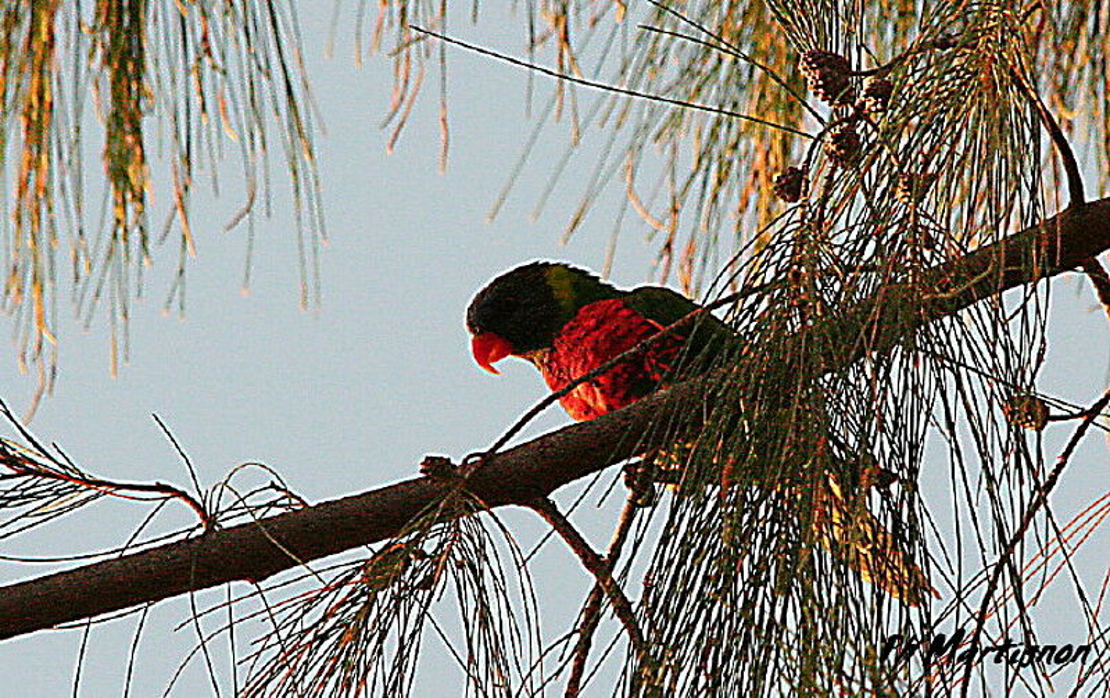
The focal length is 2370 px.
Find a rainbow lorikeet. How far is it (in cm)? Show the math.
Location: (616, 325)
Edge pixels: (496, 279), (928, 587)
Span in pixels = sqrt((928 - 496)^2 + (587 - 279)^2) = 531 px
Real span ≈ 25.5 cm
Depth = focal length * real span / span in pixels = 2370 * 25.5 / 531 = 113.8 cm
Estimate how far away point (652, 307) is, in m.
1.136
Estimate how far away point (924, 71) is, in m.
0.747
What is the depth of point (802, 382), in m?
0.705
